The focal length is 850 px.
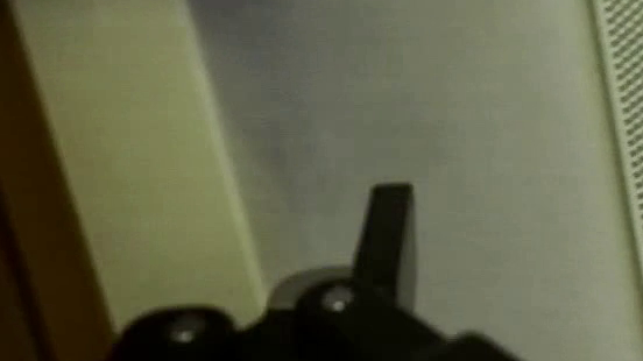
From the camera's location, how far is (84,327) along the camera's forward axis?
0.408m

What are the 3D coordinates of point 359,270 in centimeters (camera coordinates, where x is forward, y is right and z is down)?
(13.0, 0.6, 1.3)

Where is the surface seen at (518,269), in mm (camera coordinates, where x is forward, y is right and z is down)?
(397, 93, 43)

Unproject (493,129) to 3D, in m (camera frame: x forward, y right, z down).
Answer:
(0.381, 0.077, -0.023)

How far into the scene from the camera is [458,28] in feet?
1.209

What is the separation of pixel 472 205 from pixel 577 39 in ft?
0.297

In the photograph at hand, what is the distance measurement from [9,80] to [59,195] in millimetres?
52

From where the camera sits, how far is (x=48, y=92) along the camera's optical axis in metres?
0.372

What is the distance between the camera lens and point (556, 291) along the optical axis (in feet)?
1.326

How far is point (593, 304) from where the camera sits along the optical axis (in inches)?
16.07

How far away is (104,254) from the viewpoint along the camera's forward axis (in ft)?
1.271

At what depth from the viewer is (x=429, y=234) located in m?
0.377

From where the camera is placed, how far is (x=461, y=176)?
37.9 cm

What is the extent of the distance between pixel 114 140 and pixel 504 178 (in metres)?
0.166

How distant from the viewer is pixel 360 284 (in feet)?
0.404
